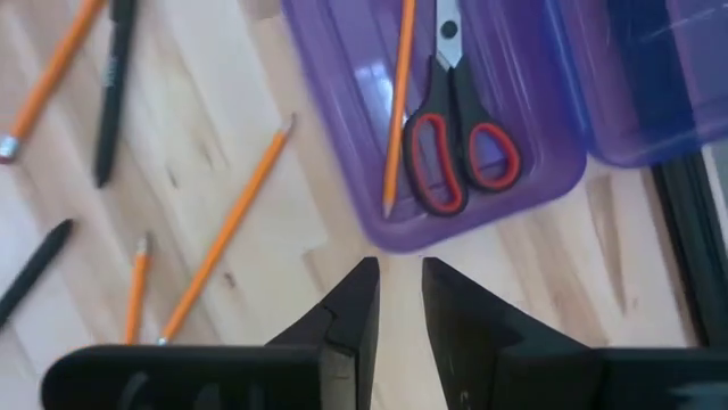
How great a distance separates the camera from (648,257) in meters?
0.262

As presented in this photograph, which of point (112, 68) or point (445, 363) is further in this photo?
point (112, 68)

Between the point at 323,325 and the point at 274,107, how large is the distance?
199 mm

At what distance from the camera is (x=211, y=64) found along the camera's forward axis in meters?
0.233

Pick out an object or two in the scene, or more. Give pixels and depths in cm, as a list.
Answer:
- red-handled scissors (454, 142): 23.9 cm
- supply box (491, 204): 24.5 cm

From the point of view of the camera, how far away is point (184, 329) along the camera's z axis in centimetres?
25.1

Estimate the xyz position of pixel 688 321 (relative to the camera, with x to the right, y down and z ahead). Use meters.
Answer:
(0.235, 0.083, 0.268)

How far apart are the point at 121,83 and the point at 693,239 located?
388 millimetres

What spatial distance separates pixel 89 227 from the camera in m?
0.240

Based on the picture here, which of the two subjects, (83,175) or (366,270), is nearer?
(366,270)

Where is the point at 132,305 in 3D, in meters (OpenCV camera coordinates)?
(-0.155, 0.065, 0.244)

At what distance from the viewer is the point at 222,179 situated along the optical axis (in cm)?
24.1

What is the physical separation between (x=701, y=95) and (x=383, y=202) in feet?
0.698

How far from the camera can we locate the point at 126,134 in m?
0.235

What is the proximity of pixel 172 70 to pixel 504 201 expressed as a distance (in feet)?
0.754

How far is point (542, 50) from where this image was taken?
8.60 inches

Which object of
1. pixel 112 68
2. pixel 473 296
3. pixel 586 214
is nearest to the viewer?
pixel 473 296

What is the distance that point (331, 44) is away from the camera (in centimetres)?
23.4
